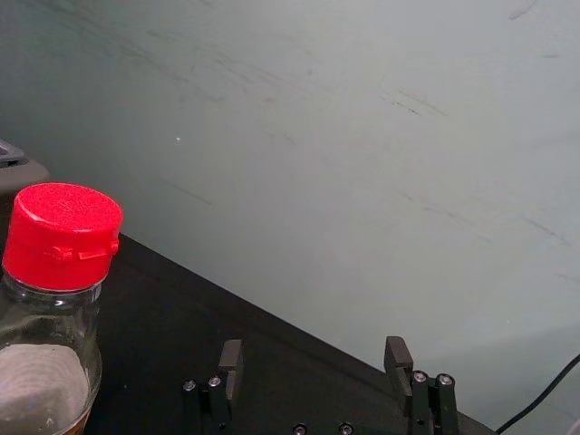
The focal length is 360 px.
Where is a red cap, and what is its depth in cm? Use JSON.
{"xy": [63, 231], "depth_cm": 10.6}
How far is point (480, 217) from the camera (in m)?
0.587
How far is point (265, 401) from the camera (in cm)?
29.9
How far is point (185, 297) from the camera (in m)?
0.357
